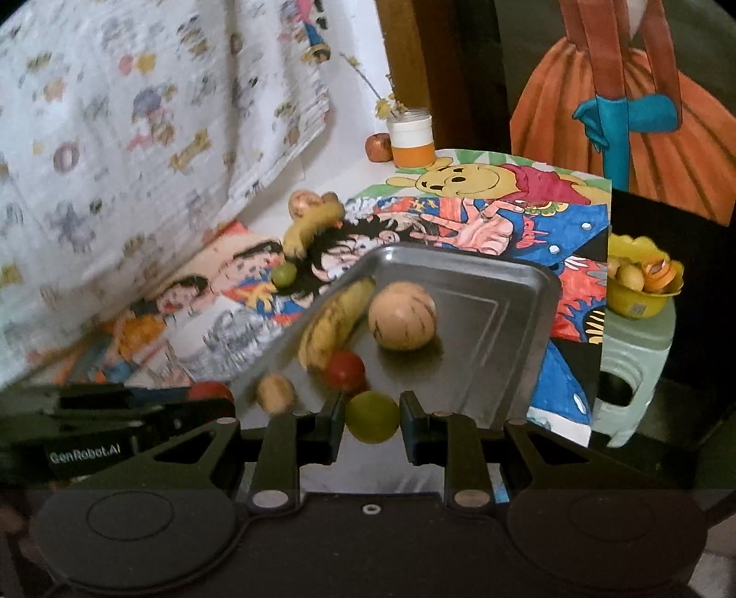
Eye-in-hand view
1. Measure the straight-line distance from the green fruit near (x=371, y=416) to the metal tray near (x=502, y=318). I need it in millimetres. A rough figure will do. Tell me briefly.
Just about 180 mm.
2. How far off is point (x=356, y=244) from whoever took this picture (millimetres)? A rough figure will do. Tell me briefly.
Estimated at 414 mm.
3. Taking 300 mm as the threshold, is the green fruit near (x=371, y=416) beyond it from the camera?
No.
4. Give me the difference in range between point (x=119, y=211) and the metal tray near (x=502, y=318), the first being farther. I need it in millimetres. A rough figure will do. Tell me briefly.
Point (x=119, y=211) is 54 mm farther back.
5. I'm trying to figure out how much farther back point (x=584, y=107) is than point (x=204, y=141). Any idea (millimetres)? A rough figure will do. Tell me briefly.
Just about 158 mm.
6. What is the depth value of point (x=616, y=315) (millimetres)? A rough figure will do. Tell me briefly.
Depth: 569 mm.
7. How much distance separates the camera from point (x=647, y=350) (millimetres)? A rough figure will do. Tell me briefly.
523 mm, roughly.
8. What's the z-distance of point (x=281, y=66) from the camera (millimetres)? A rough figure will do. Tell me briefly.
425 mm, roughly.
